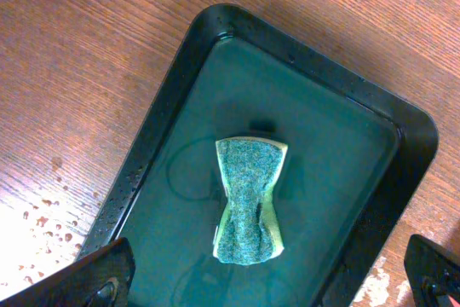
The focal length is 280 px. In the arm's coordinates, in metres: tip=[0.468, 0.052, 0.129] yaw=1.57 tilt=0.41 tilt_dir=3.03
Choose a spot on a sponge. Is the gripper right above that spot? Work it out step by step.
Sponge: at (250, 156)
Going straight down, the gripper lands at: (263, 192)
Offset right in the picture ~ -0.009 m
Offset up in the picture ~ 0.027 m
Picture right, in the arm's axes = (cos(yaw), sin(yaw)) = (cos(1.57), sin(1.57)) = (0.001, 1.000)
Picture up, in the arm's axes = (-sin(yaw), cos(yaw)) = (-1.000, 0.001)
Move = offset right * picture right + offset up * picture up = -0.009 * (0.001, 1.000) + 0.027 * (-1.000, 0.001) = (-0.027, -0.009) m
Target = tip + move = (0.468, 0.052) + (-0.027, -0.009) = (0.441, 0.043) m
Distance to move = sqrt((-0.027)**2 + (-0.009)**2) = 0.028 m
Lined up (within 0.02 m)? 0.028 >= 0.02, so no
